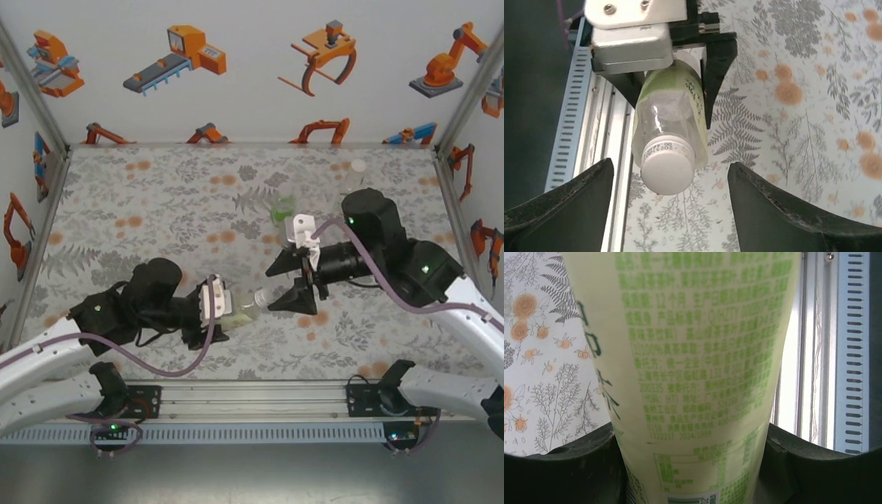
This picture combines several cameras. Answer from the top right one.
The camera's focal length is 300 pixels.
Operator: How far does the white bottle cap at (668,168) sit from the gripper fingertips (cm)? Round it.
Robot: Roughly 1 cm.
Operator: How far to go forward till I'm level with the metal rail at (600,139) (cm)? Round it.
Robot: The metal rail at (600,139) is 22 cm ahead.
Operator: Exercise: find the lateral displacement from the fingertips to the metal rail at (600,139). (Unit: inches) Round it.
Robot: About 5 in left, I think.
